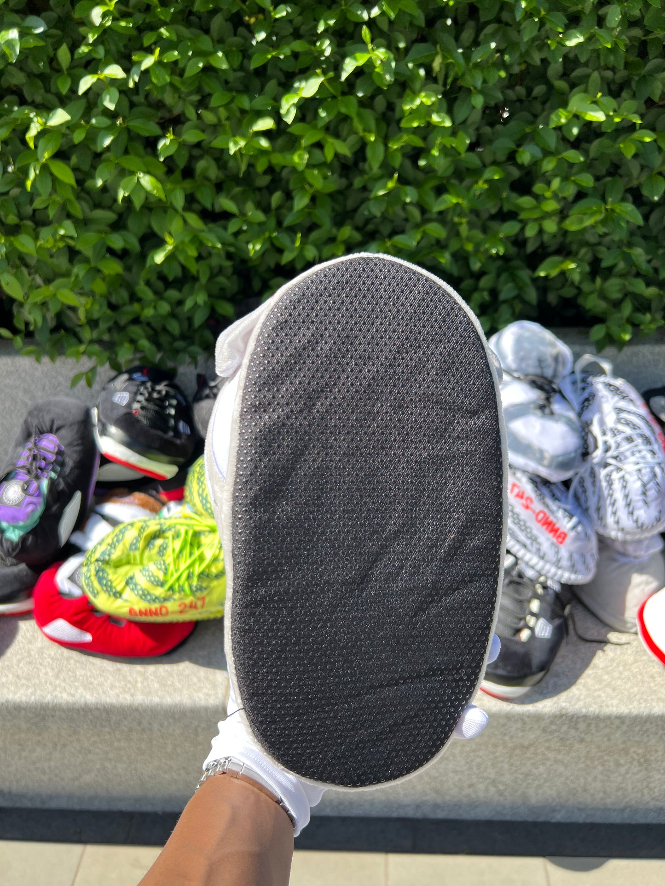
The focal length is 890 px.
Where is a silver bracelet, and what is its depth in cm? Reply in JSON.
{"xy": [241, 772], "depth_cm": 61.9}
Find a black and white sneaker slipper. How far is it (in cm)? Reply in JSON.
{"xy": [356, 516], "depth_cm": 54.6}
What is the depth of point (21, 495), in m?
0.875
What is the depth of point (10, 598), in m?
0.879
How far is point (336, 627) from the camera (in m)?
0.548
